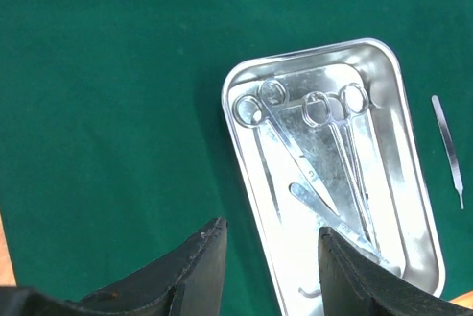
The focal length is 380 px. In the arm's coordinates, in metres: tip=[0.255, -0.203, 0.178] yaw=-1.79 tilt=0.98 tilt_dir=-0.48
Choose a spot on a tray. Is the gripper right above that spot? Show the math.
Tray: at (297, 158)
Going straight down, the gripper lands at: (199, 217)
Offset right in the picture ≈ 0.085 m
Offset up in the picture ≈ 0.053 m
Picture right, in the arm's axes = (cos(yaw), sin(yaw)) = (cos(-1.79), sin(-1.79)) = (-0.217, -0.976)
Picture up, in the arm's axes = (-sin(yaw), cos(yaw)) = (0.976, -0.217)
Move = offset right × picture right + offset up × picture up = 0.085 × (-0.217, -0.976) + 0.053 × (0.976, -0.217) = (0.033, -0.094) m
New position = tip + move = (0.255, -0.203) + (0.033, -0.094) = (0.288, -0.297) m
Length of the move = √(0.033² + (-0.094)²) = 0.100 m
Lined up (within 0.02 m)? 0.100 ≥ 0.02, so no
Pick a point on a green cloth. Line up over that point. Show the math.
Green cloth: at (99, 55)
Going straight down, the gripper lands at: (199, 217)
Offset right in the picture ≈ -0.080 m
Offset up in the picture ≈ 0.117 m
Picture right, in the arm's axes = (cos(yaw), sin(yaw)) = (cos(-1.79), sin(-1.79)) = (-0.217, -0.976)
Picture up, in the arm's axes = (-sin(yaw), cos(yaw)) = (0.976, -0.217)
Move = offset right × picture right + offset up × picture up = -0.080 × (-0.217, -0.976) + 0.117 × (0.976, -0.217) = (0.132, 0.053) m
New position = tip + move = (0.255, -0.203) + (0.132, 0.053) = (0.387, -0.150) m
Length of the move = √(0.132² + 0.053²) = 0.142 m
Lined up before the move (within 0.02 m)? 0.142 ≥ 0.02, so no
